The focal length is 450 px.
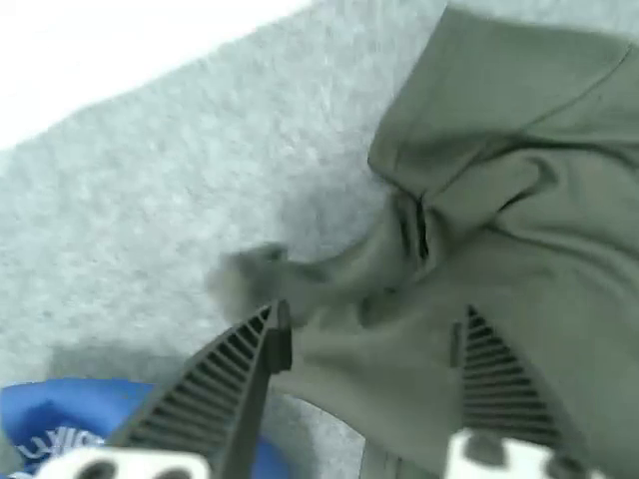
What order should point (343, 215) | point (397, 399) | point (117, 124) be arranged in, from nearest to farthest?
point (397, 399), point (343, 215), point (117, 124)

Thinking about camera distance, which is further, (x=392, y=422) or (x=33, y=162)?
(x=33, y=162)

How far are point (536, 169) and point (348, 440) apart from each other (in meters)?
0.18

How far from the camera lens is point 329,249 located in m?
0.26

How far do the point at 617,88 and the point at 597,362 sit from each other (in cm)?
15.1

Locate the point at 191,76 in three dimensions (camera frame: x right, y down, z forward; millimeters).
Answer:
(-84, -108, 300)

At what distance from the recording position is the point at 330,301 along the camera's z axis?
0.23m

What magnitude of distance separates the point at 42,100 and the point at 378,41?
8.98 inches

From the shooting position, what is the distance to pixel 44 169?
1.011 ft

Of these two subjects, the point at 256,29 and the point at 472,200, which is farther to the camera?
the point at 256,29

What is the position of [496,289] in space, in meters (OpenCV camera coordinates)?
(0.096, 0.028, 0.245)

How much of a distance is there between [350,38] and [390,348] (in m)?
0.19

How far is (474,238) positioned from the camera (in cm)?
25.2

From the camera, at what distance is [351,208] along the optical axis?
0.873 feet

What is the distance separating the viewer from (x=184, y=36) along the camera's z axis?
0.977ft

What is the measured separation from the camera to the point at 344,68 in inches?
11.11

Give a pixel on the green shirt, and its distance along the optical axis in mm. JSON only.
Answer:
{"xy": [519, 230], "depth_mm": 248}

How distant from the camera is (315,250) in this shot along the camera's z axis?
0.871 feet
